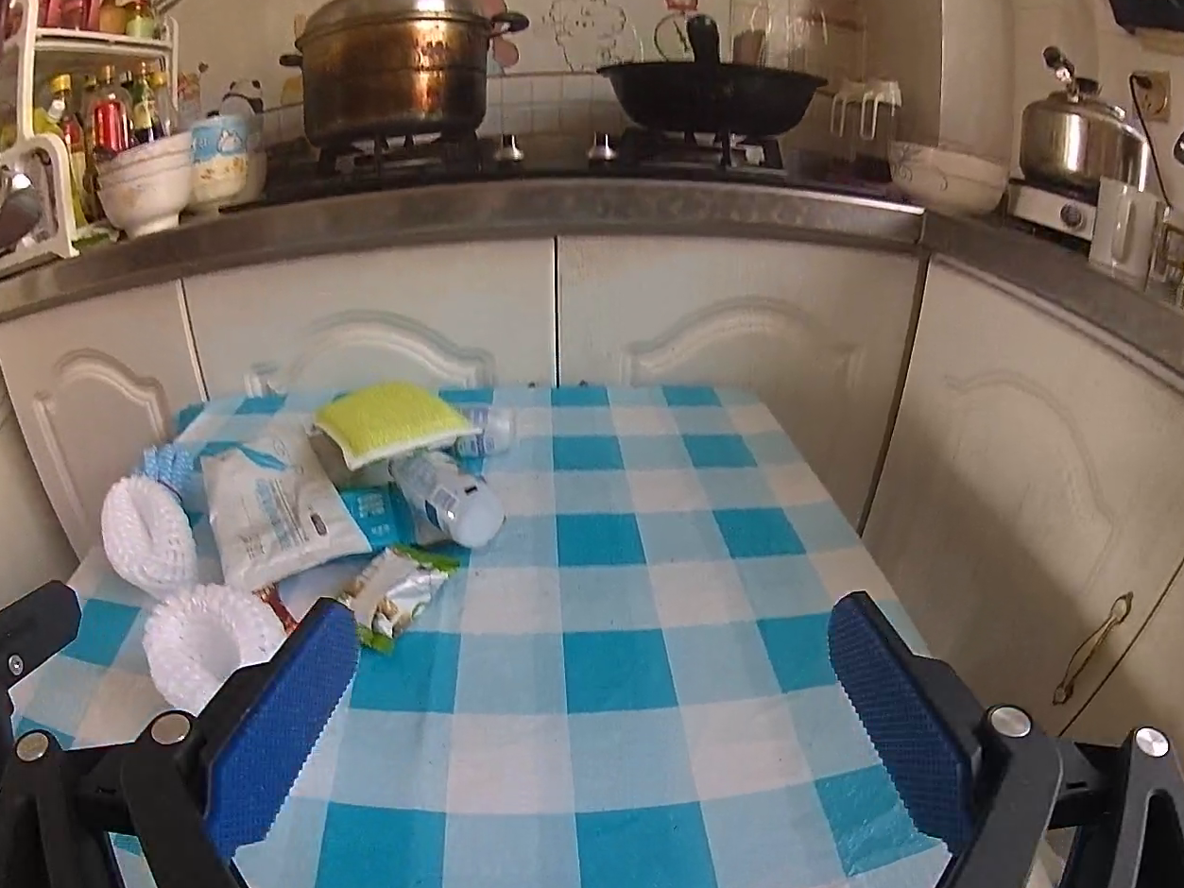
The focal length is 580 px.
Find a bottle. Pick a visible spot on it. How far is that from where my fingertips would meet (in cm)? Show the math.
Where the fingertips would meet: at (602, 599), depth ~ 12.9 cm
Bottle: at (449, 498), depth ~ 33.9 cm
Forward = object depth - fingertip depth = 33.9 - 12.9 = 21.0 cm
Right of the fingertips ~ -8.9 cm
Down from the fingertips ~ -0.1 cm
Total distance = sqrt(forward**2 + right**2 + down**2) = sqrt(21.0**2 + (-8.9)**2 + (-0.1)**2) = 22.8 cm
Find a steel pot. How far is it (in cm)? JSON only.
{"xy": [391, 59], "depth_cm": 54.1}
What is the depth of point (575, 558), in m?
0.366
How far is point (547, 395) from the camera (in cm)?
57.2
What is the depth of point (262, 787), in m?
0.066
